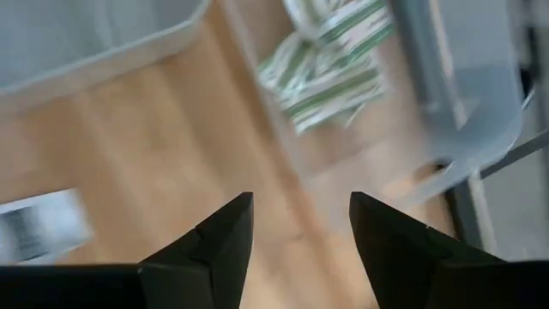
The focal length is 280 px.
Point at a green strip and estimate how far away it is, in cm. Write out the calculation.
Position in the image: (310, 103)
Edge pixels: (288, 113), (375, 71)
Apparent span = √((375 - 288)² + (113 - 71)²) = 97 px
Actual span ≈ 7.3 cm
Depth = focal length × actual span / apparent span = 280 × 7.3 / 97 = 21.1 cm
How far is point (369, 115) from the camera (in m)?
0.234
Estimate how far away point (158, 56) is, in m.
0.186
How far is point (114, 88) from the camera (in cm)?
18.4
